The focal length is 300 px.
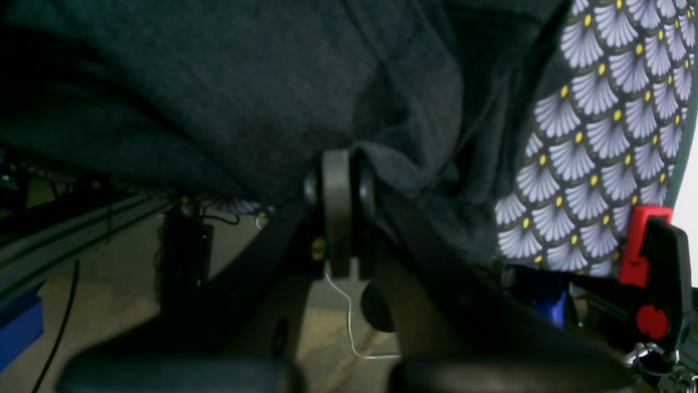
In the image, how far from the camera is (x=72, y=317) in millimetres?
816

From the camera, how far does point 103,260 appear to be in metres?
0.80

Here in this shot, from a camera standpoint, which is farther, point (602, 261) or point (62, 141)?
point (602, 261)

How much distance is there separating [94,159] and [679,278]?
1.084 ft

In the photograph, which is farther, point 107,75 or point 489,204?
point 489,204

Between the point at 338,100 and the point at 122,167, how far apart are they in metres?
0.10

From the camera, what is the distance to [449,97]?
0.445 feet

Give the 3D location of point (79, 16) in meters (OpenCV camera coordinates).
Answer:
(-0.104, -0.070, 0.113)

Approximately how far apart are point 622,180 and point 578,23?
0.10 metres

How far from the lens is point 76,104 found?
0.13 m

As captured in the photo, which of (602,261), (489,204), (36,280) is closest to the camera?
(489,204)

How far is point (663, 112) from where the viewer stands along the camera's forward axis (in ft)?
0.60

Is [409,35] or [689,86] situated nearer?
[409,35]

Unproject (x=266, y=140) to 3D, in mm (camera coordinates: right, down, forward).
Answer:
(-37, -25, 134)

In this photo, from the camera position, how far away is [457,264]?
0.07 metres

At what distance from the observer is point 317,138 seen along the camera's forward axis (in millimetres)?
138

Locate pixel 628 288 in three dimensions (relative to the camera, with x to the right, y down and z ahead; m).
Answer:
(0.196, 0.064, 0.208)

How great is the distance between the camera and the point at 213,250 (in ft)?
2.73

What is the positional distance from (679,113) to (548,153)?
3.80 inches

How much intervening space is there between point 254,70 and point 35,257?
1.194 ft

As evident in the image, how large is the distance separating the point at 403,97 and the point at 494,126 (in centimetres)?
4.8

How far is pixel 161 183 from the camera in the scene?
14.3 cm

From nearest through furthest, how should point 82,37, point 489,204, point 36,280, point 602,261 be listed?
point 82,37
point 489,204
point 602,261
point 36,280
